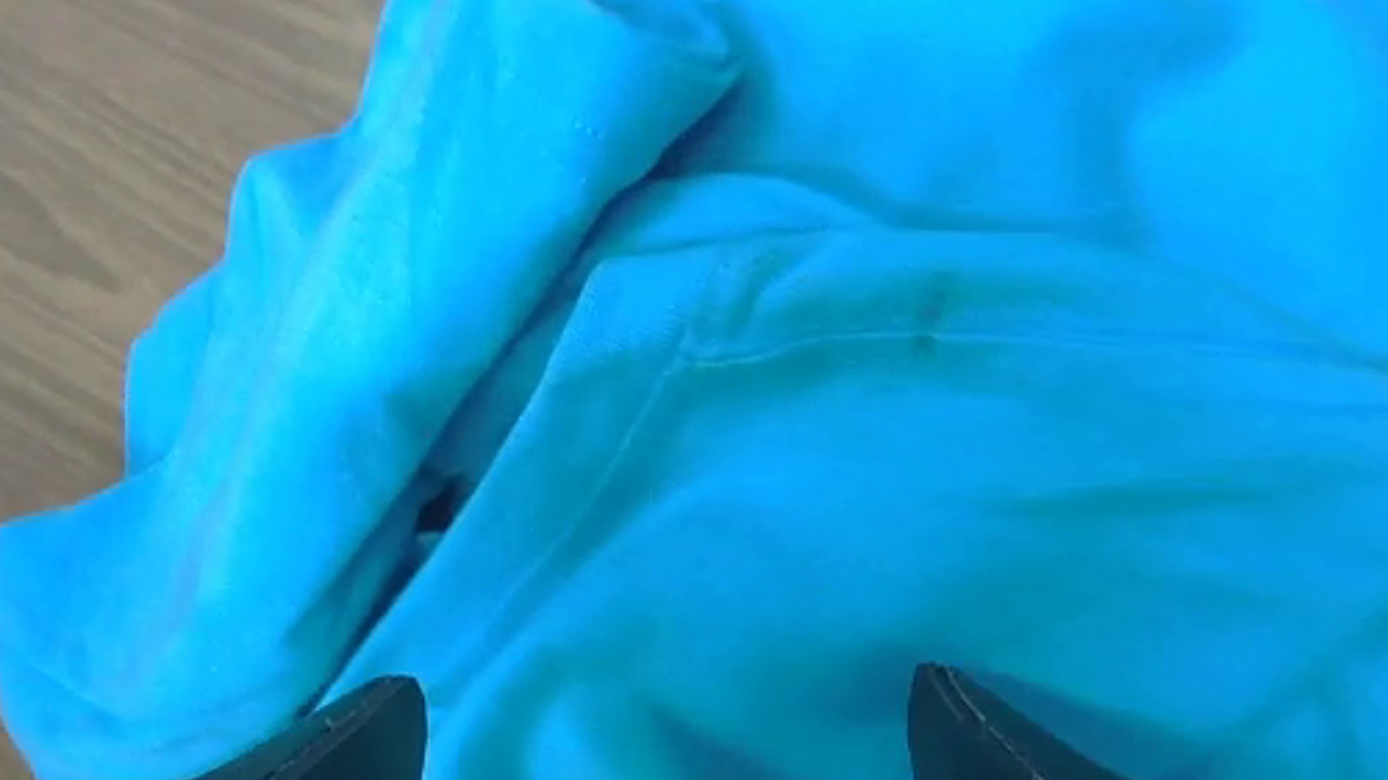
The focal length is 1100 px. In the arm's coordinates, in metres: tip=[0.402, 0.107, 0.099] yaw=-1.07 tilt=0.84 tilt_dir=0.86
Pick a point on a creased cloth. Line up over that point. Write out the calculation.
Creased cloth: at (828, 301)
Spot straight below the gripper: (730, 663)
Offset right in the picture: about 0.019 m
Offset up in the picture: about 0.053 m
Picture right, in the arm's axes = (cos(yaw), sin(yaw)) = (cos(-1.07), sin(-1.07)) = (0.480, -0.877)
Picture up, in the arm's axes = (-sin(yaw), cos(yaw)) = (0.877, 0.480)
Move = offset right * picture right + offset up * picture up = 0.019 * (0.480, -0.877) + 0.053 * (0.877, 0.480) = (0.056, 0.009) m
Goal = tip + move = (0.402, 0.107) + (0.056, 0.009) = (0.458, 0.116) m
Distance to move = sqrt(0.056^2 + 0.009^2) = 0.057 m
Already lined up (within 0.02 m)? 0.057 >= 0.02, so no
